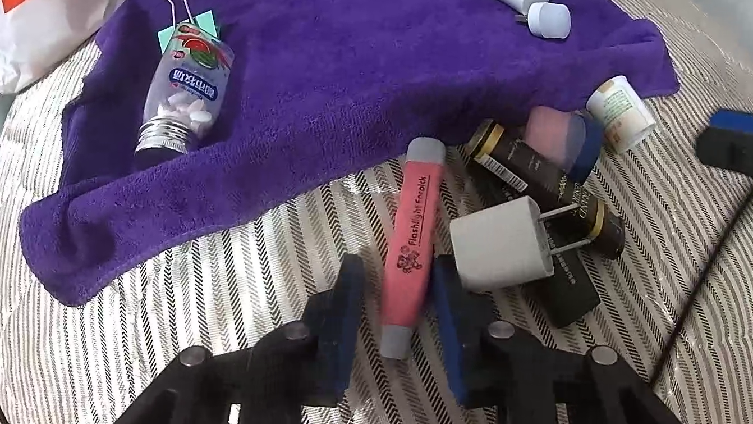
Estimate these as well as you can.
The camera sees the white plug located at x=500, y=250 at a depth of 10.3 cm.
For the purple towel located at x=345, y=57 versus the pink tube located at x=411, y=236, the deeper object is the purple towel.
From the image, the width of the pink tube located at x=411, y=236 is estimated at 1.6 cm.
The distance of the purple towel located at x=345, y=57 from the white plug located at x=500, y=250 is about 13.3 cm.
